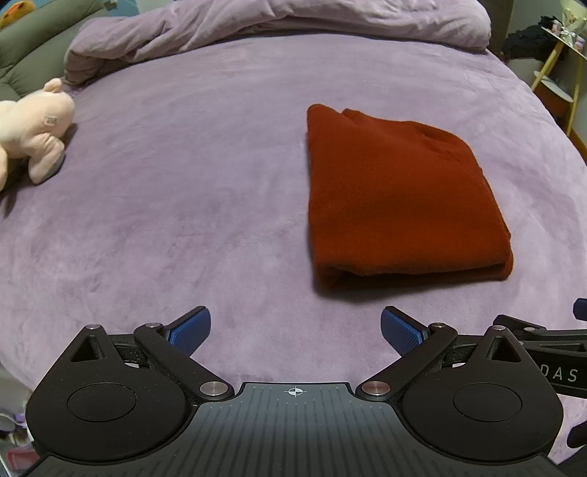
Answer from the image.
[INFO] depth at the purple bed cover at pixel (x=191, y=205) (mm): 325
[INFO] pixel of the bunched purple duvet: (x=278, y=18)
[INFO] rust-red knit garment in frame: Yes
